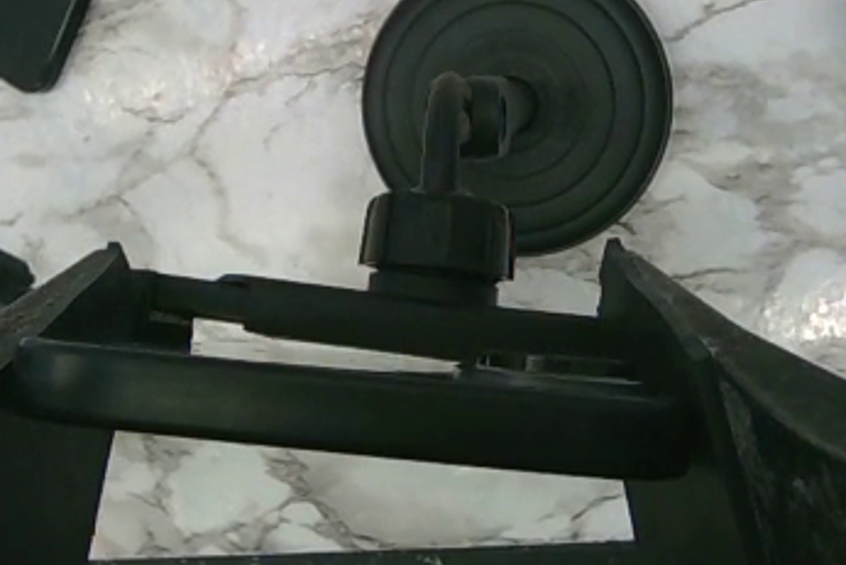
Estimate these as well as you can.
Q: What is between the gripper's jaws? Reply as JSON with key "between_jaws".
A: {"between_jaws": "a long, dark, bar-shaped object"}
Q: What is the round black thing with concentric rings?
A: It looks like the round base of a stand or mount.
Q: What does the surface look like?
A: It is a white surface with grey and brownish marble-like veins.
